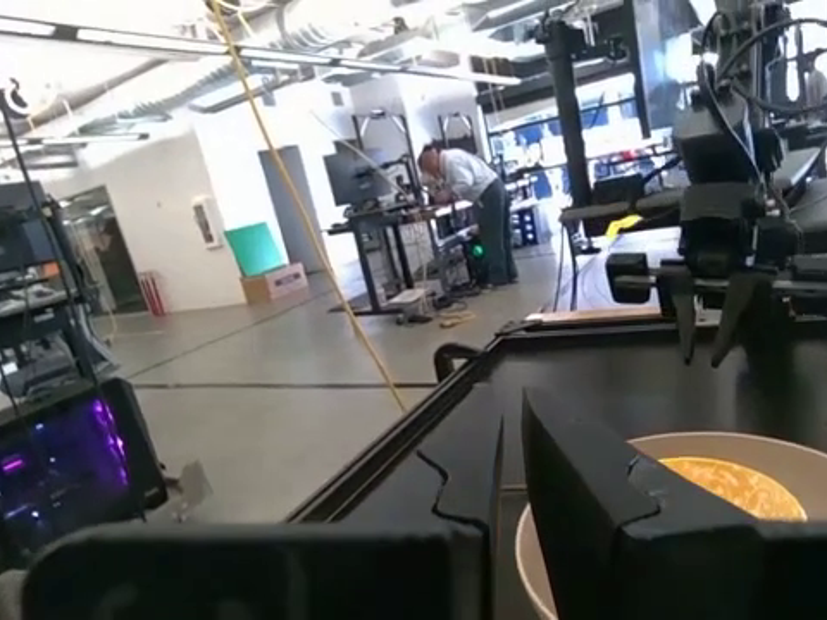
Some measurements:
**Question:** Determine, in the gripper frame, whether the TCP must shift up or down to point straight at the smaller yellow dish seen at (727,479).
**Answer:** It's down.

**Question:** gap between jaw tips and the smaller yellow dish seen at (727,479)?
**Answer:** About 28.9 cm straight-line.

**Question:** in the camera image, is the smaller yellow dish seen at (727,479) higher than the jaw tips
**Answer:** No.

